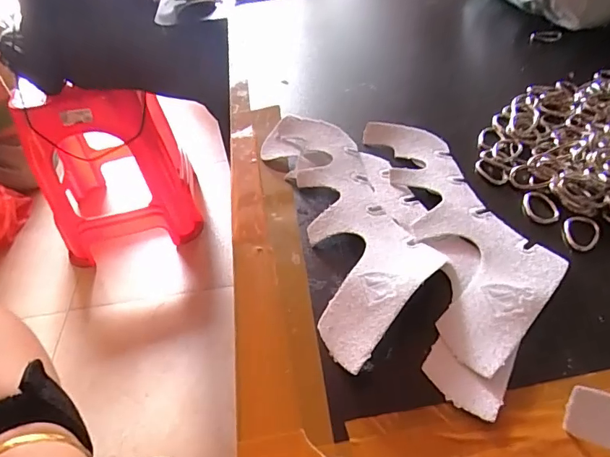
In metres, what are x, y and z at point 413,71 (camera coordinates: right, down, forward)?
(0.213, -0.310, 0.905)

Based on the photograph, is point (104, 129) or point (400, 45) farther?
point (104, 129)

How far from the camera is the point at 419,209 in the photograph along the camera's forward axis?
1.016 ft

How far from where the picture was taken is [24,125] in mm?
1090

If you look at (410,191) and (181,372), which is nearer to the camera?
(410,191)

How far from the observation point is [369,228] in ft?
0.96

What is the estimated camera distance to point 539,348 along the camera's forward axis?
9.04 inches

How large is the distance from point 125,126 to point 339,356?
1.07 m

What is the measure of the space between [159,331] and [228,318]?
6.87 inches

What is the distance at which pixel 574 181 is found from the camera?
301 mm

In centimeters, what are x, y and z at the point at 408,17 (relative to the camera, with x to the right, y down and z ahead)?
(17.6, -35.8, 78.1)

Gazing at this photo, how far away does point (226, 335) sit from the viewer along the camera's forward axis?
1170 millimetres

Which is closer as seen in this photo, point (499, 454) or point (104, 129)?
point (499, 454)

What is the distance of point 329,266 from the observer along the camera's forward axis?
0.29 meters

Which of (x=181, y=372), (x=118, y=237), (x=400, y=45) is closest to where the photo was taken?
(x=400, y=45)

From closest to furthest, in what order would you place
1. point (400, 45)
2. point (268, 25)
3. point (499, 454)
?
point (499, 454)
point (268, 25)
point (400, 45)

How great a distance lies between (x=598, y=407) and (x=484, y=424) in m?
0.05

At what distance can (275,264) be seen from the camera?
0.972 ft

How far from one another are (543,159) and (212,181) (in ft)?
5.33

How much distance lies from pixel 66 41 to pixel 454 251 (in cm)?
104.4

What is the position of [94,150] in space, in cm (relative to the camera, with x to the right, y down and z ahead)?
(-66.1, -24.4, 144.1)

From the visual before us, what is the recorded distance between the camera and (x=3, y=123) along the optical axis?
1.46 m

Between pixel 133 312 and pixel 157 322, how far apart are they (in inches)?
2.92
